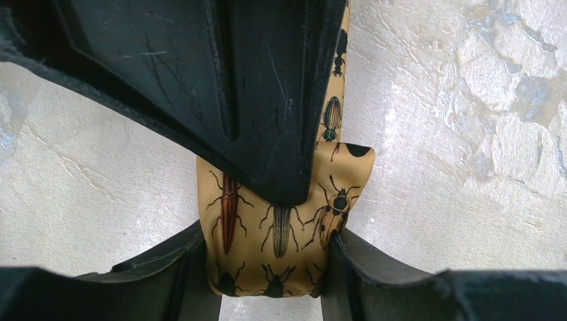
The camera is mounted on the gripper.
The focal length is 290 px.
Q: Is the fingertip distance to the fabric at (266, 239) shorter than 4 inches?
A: yes
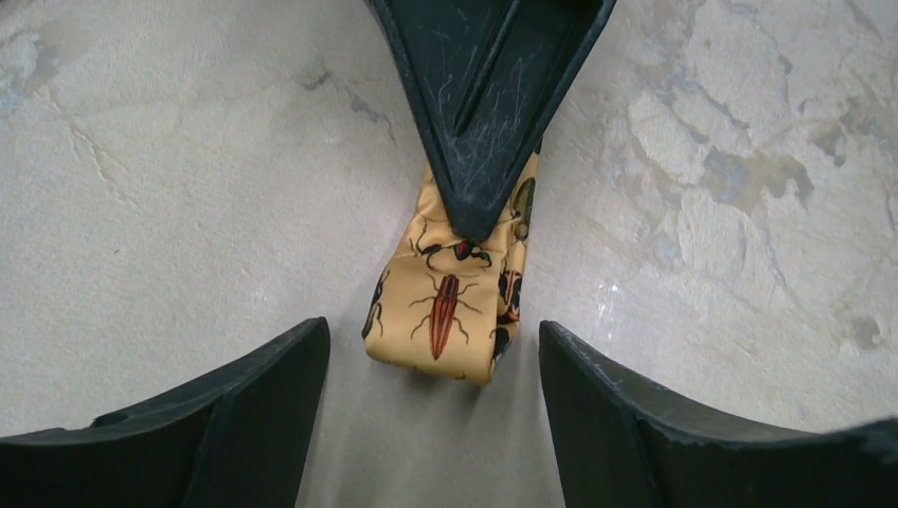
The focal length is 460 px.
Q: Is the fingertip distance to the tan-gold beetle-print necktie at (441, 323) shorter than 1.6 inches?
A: yes
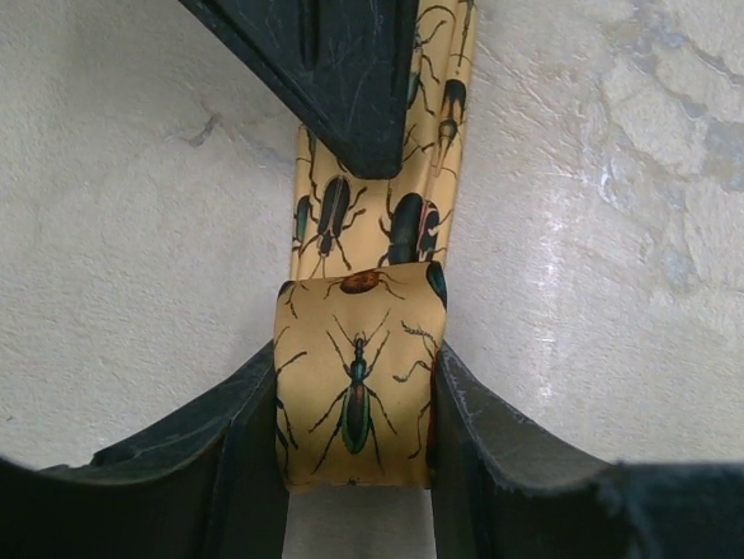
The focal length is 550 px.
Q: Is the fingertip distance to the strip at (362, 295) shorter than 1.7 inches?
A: yes
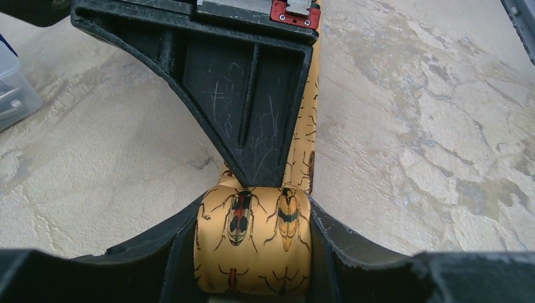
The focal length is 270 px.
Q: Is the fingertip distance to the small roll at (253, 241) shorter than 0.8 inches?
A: no
